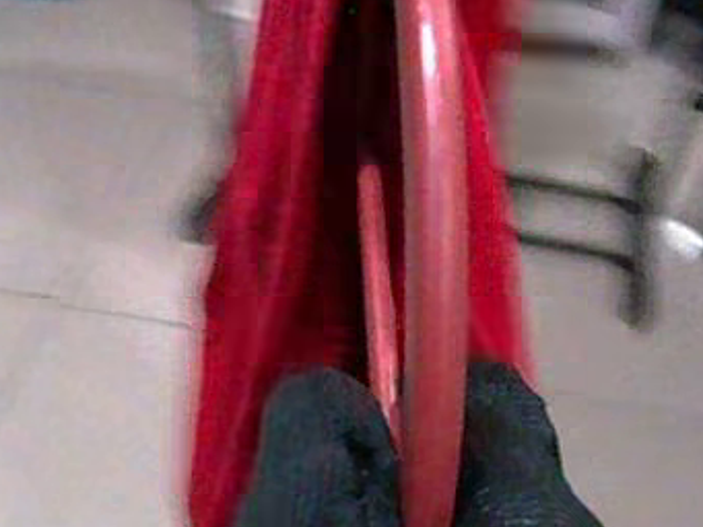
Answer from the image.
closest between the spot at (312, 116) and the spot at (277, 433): the spot at (277, 433)
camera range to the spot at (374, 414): 7.6 cm
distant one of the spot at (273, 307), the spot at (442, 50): the spot at (273, 307)
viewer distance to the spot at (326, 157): 11.8 cm
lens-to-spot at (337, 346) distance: 12.3 cm
